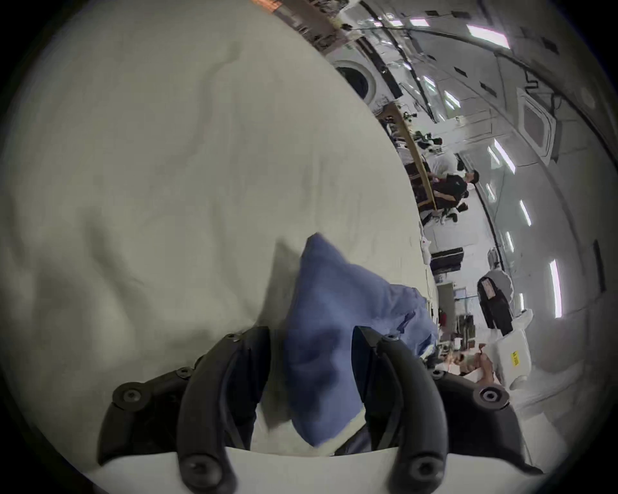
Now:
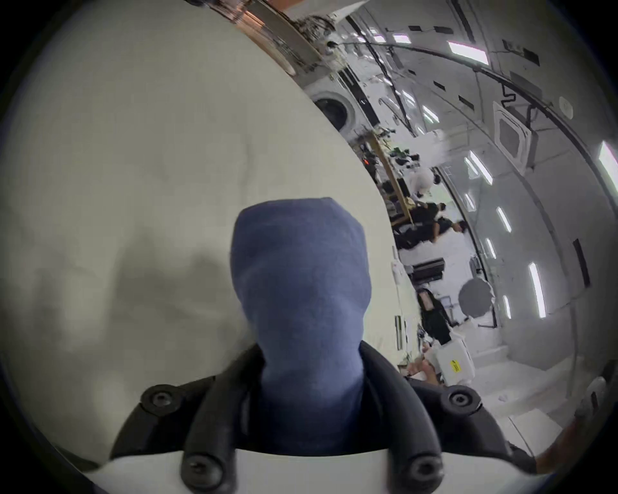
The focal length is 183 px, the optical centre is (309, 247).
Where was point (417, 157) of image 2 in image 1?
[440, 141]
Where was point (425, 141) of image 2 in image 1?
[447, 128]
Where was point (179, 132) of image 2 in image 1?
out of view
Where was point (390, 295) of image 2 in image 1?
[420, 275]
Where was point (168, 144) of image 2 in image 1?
out of view
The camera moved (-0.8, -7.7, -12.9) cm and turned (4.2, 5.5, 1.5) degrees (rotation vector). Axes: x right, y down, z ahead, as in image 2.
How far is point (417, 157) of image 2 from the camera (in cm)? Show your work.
In image 1: (440, 141)
Lens distortion: too large to triangulate
Depth by eye ≈ 368.8 cm
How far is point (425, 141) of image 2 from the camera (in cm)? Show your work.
In image 1: (447, 128)
Lens distortion: too large to triangulate
Depth by eye ≈ 514.3 cm
